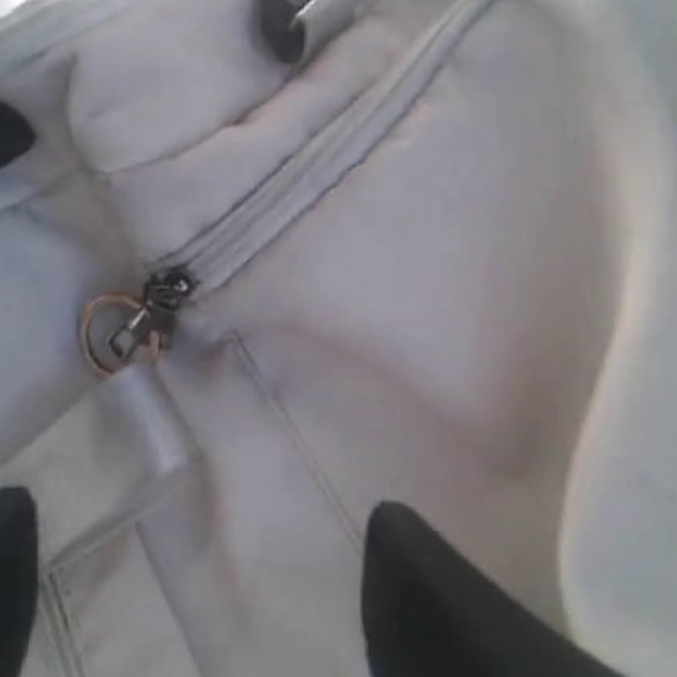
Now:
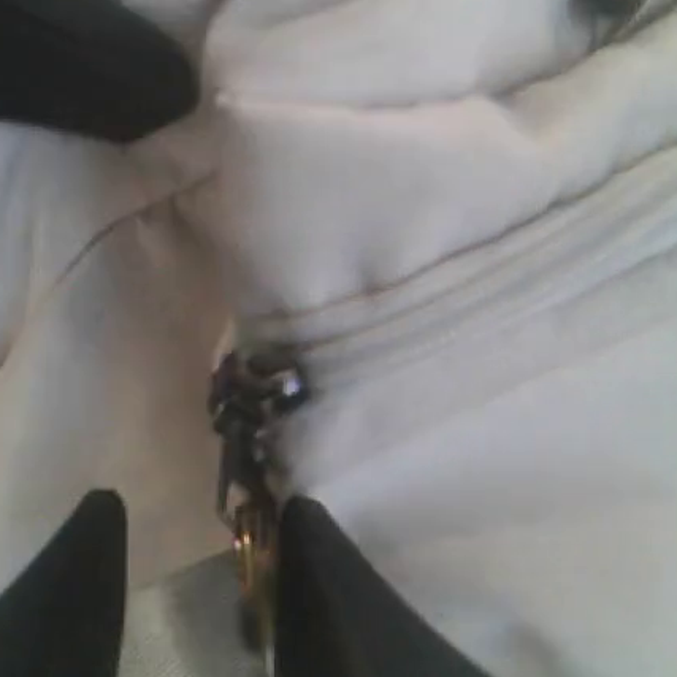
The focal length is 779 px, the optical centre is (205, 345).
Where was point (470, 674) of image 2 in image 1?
on the gripper
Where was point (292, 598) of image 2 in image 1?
on the gripper
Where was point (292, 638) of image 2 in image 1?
on the gripper
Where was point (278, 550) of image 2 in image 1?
on the gripper
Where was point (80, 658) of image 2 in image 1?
on the gripper
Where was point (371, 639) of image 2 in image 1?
on the gripper
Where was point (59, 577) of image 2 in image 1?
on the gripper
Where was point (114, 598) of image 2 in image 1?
on the gripper
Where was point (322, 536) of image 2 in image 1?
on the gripper
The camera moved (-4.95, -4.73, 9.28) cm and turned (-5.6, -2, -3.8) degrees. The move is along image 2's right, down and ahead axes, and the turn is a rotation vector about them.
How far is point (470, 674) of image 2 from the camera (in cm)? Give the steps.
Same point in image 1: it moves with the camera, so can't triangulate
Depth ≈ 7.5 cm
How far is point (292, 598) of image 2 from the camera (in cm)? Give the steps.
Same point in image 1: it moves with the camera, so can't triangulate
Depth ≈ 10.1 cm
